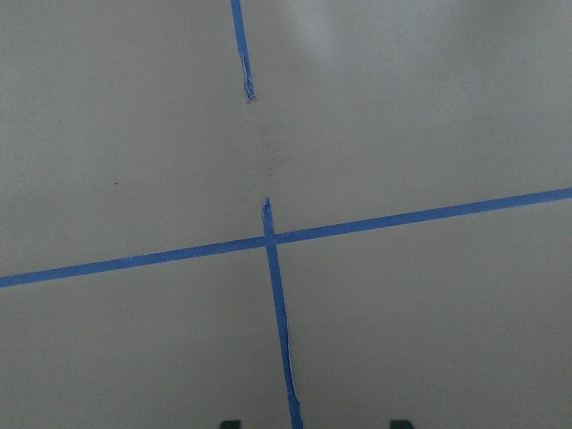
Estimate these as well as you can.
[request] Tell me the distance from the camera to the surface at (x=454, y=104). [cm]
[reply] 42.0
[request] farther from camera: the surface at (x=70, y=127) or the surface at (x=540, y=353)?
[reply] surface at (x=70, y=127)
[request] What's the depth of the surface at (x=434, y=195) in this frame (cm)?
[reply] 40.1
[request] At what distance from the camera does the surface at (x=417, y=221) appear (cm)?
[reply] 39.6
